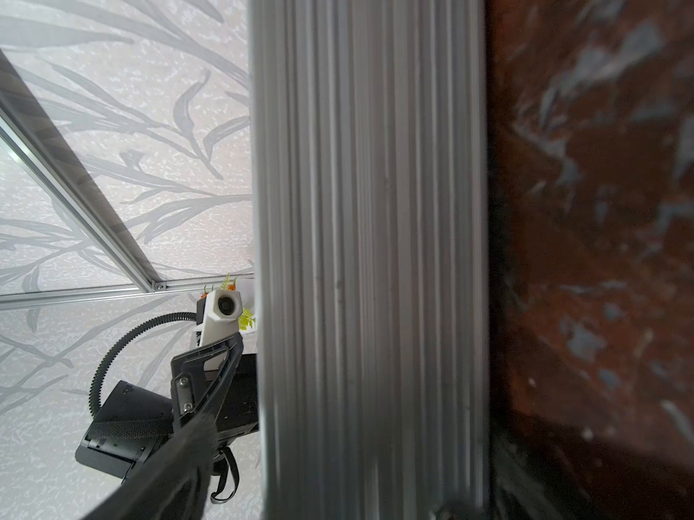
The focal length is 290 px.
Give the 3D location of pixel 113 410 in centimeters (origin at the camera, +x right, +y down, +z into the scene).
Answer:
(-21.9, 13.2, 27.0)

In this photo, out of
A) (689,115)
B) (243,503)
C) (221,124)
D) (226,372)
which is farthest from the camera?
(243,503)

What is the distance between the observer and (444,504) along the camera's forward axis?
0.258 feet

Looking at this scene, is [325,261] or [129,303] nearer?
[325,261]

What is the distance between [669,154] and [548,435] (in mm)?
64

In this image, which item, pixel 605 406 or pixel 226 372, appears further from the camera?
pixel 226 372

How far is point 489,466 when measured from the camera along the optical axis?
0.085 m

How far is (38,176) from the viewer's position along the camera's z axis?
45.0 centimetres

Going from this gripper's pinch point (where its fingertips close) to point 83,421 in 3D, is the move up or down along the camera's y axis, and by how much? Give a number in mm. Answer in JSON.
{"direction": "down", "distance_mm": 339}

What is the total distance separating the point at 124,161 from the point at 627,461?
2.198ft

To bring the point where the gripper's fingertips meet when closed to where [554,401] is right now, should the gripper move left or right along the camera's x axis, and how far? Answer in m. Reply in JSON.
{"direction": "right", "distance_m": 0.053}

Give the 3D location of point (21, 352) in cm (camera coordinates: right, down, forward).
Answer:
(-87.2, 23.0, 76.6)

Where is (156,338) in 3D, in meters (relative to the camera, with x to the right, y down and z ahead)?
(-0.567, 0.217, 0.858)

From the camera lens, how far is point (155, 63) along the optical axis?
390 millimetres

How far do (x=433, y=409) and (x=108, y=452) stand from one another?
0.341m

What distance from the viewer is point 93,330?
825 millimetres

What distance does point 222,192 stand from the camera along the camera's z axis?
626 mm

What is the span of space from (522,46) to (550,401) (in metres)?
0.085

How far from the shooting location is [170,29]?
36.0 centimetres

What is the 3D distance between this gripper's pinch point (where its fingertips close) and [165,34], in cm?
47.3

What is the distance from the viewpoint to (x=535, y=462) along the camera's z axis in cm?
7.2

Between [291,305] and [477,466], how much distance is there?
2.58 inches

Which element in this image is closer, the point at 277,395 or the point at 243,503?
the point at 277,395

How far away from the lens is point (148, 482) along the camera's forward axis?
0.212ft

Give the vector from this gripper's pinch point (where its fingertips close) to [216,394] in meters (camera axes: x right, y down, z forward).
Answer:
(-0.099, 0.044, 0.126)

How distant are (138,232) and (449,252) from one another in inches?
31.51

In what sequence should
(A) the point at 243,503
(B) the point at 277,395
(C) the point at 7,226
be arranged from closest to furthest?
(B) the point at 277,395 → (C) the point at 7,226 → (A) the point at 243,503
